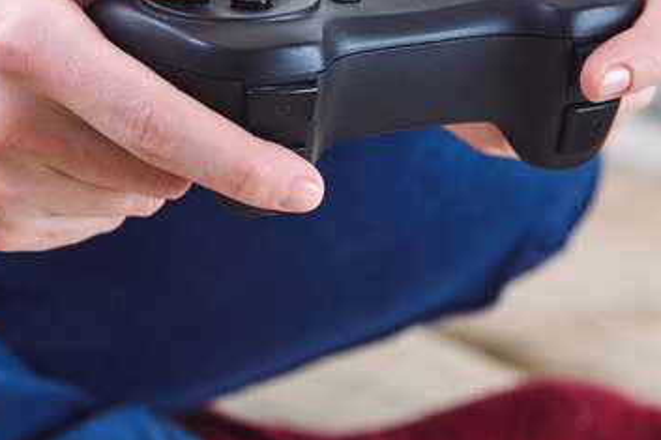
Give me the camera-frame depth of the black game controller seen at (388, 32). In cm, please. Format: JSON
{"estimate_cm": 47.9}
